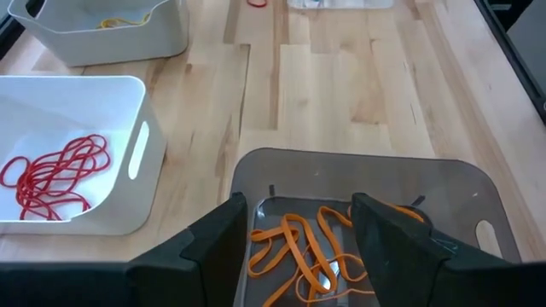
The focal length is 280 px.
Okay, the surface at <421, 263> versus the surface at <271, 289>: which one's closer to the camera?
the surface at <421, 263>
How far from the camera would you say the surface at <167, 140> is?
12.7 inches
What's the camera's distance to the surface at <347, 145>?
12.4 inches
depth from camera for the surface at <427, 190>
9.8 inches
